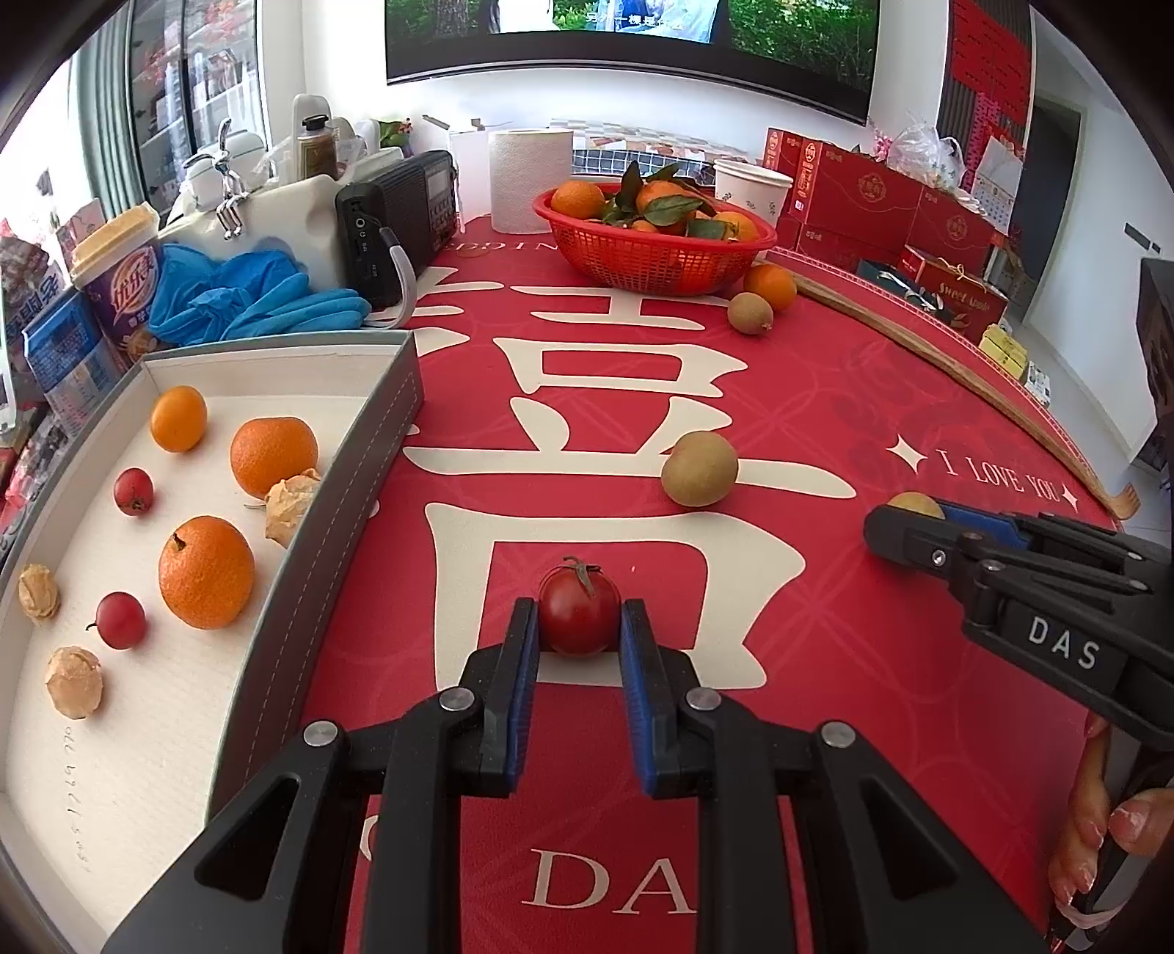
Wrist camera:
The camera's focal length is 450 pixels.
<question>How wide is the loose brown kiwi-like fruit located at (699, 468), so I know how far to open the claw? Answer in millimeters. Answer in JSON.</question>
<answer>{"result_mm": 28}</answer>
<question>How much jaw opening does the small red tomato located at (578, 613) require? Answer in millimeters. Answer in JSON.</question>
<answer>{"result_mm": 22}</answer>
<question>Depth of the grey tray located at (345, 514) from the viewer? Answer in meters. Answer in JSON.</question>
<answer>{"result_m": 0.131}</answer>
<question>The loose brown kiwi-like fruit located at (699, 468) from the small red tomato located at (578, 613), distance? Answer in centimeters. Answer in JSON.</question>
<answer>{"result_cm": 6.4}</answer>
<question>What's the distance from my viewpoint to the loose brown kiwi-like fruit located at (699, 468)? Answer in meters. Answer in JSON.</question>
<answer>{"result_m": 0.144}</answer>
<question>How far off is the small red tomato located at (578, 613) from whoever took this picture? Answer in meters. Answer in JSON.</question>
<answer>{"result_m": 0.113}</answer>
